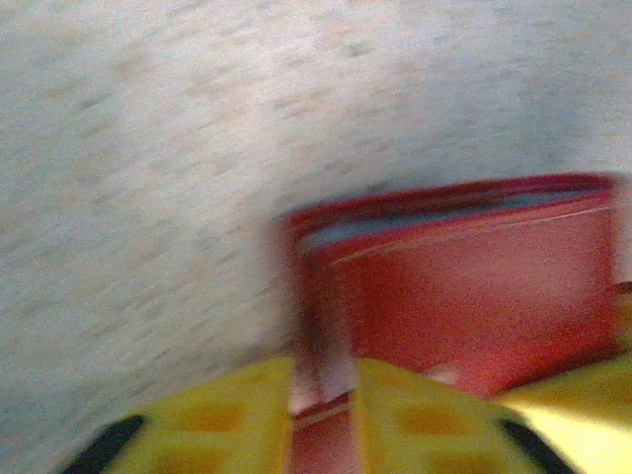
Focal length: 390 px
Operator: Left or right of the claw is the wallet at (464, 297)?
Robot: right
Operator: How much farther forward along the tool axis is the wallet at (464, 297) than the fingertips?
Robot: 0.4 inches
Operator: From the end effector's own viewpoint, up or down to point at the wallet at (464, 297)?
Robot: up
